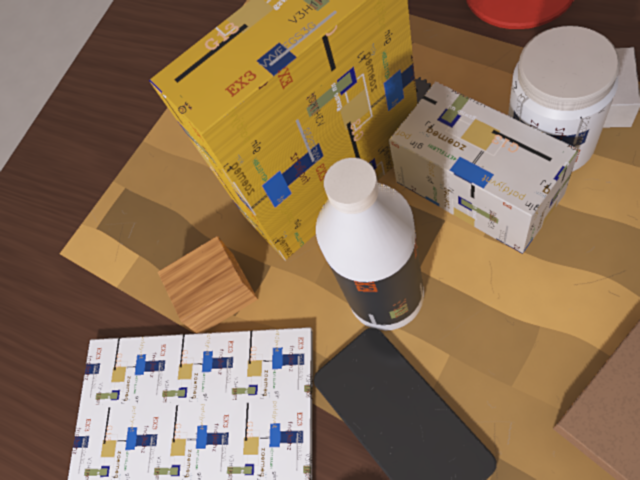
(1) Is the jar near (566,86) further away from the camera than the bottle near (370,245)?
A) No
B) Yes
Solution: B) Yes
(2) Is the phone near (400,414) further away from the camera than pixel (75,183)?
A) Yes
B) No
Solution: B) No
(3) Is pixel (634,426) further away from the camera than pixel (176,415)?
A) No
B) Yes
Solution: A) No
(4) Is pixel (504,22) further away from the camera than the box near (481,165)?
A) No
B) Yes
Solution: B) Yes
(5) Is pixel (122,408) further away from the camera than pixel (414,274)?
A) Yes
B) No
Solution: A) Yes
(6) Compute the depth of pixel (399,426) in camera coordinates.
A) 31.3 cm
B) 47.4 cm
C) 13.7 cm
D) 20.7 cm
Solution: B) 47.4 cm
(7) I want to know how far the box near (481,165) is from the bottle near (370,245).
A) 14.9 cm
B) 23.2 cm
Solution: A) 14.9 cm
